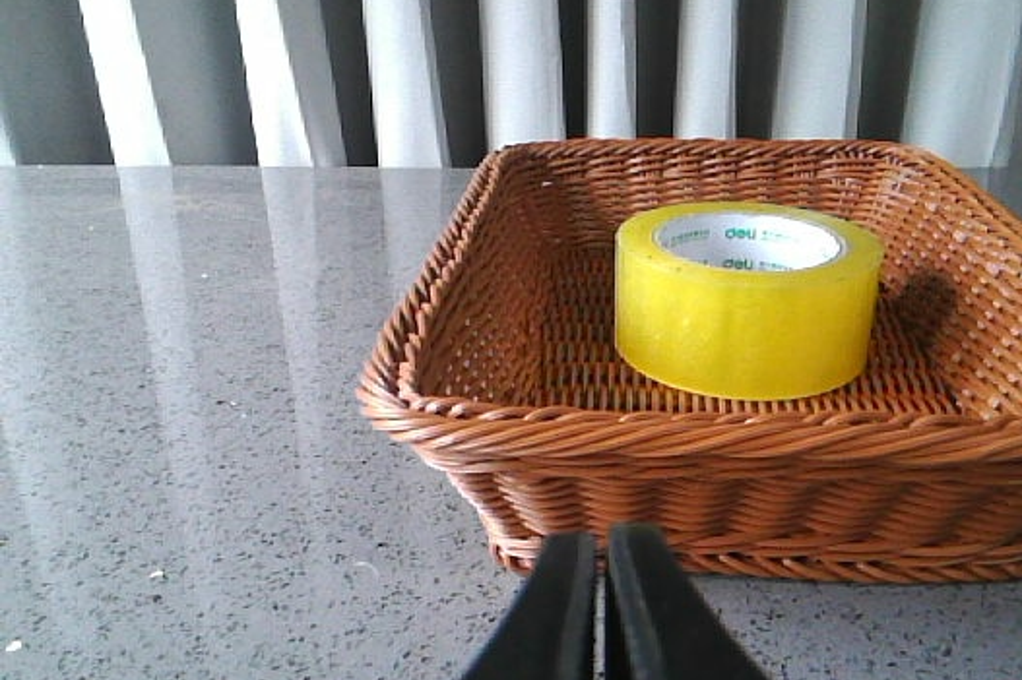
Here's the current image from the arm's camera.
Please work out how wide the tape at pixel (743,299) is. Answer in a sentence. I'd say 10.7 centimetres.
